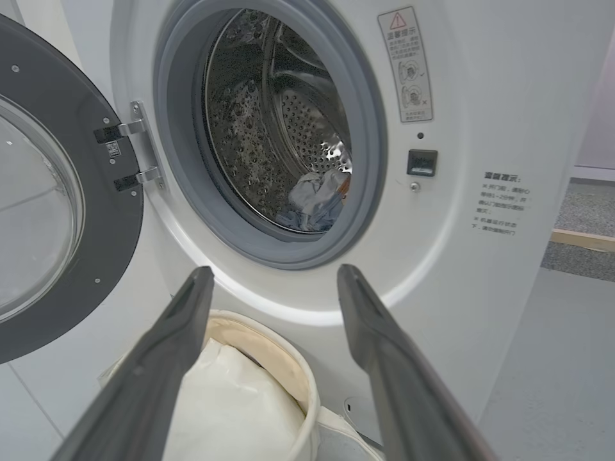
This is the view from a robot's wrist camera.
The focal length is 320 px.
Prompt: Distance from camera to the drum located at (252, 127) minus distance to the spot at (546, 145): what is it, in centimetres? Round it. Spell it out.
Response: forty-five centimetres

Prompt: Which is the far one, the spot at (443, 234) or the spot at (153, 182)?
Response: the spot at (153, 182)

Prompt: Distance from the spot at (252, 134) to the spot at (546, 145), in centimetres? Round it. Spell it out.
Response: fifty-five centimetres

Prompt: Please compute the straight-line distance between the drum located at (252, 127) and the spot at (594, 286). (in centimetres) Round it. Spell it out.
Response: eighty-one centimetres

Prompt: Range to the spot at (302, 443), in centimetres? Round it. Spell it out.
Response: thirty-two centimetres

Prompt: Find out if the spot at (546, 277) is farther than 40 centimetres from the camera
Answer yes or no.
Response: yes

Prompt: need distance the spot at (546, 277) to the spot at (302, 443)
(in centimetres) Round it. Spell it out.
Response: seventy-one centimetres

